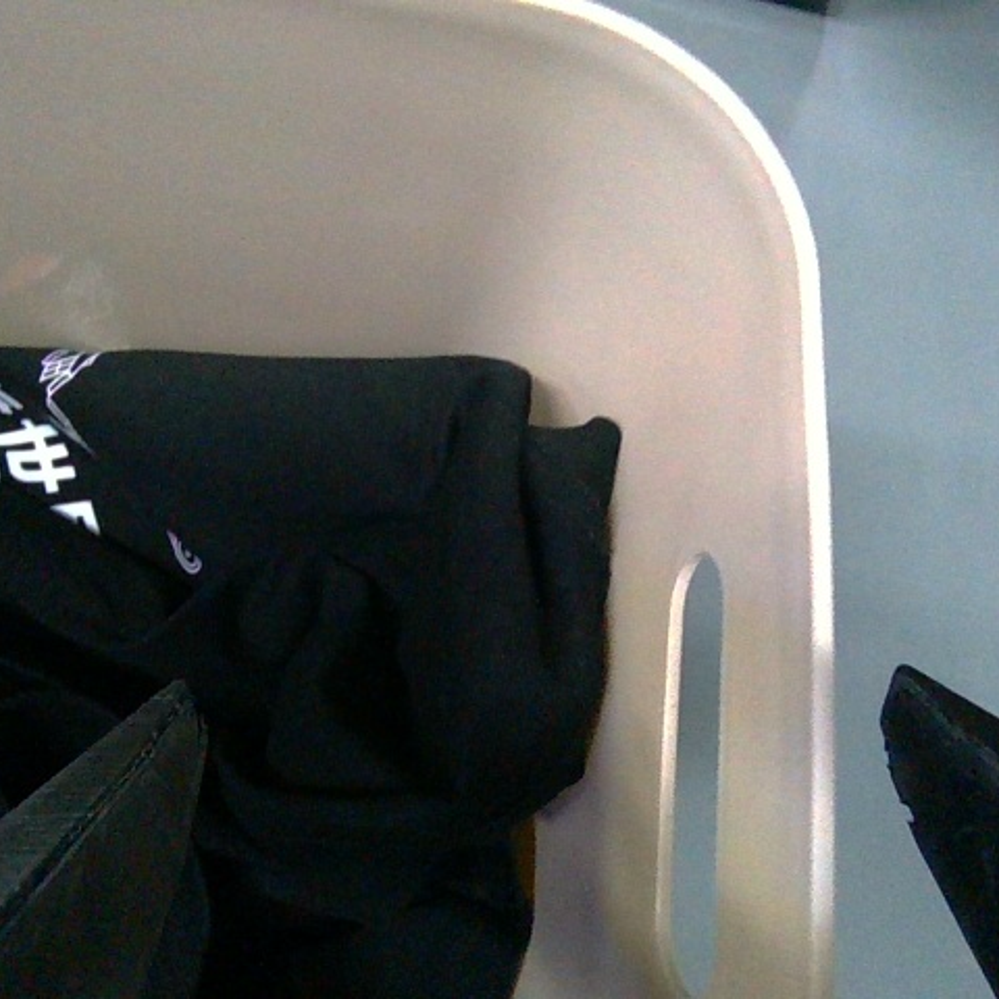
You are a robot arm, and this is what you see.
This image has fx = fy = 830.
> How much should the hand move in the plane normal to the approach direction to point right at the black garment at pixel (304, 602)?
left by 5.7 cm / down by 9.4 cm
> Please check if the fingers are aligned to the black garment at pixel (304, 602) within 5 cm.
no
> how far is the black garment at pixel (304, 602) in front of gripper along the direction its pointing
14.6 cm
